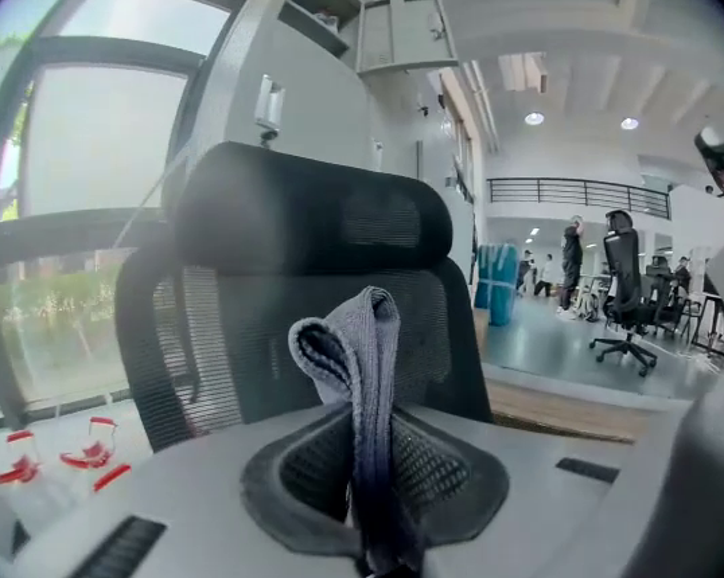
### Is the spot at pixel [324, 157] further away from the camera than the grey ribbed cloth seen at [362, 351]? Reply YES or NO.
YES

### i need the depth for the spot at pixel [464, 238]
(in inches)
45.8 inches

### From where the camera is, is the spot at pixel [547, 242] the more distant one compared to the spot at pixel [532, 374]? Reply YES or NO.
YES

